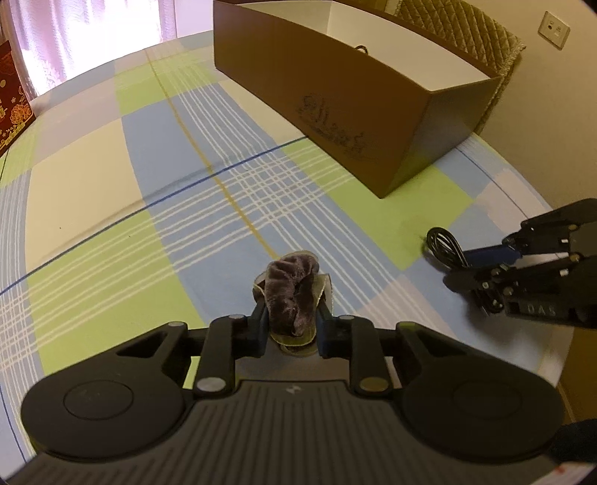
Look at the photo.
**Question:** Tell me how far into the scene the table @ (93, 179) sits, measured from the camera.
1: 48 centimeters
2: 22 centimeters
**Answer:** 2

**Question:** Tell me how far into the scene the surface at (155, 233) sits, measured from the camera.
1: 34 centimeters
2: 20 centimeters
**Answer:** 2

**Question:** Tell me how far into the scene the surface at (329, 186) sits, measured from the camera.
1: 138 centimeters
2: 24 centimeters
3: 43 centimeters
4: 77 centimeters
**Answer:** 2

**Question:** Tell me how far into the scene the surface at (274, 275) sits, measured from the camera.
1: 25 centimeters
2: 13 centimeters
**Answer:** 2

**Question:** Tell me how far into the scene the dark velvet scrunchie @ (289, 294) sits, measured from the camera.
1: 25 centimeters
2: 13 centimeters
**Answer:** 2

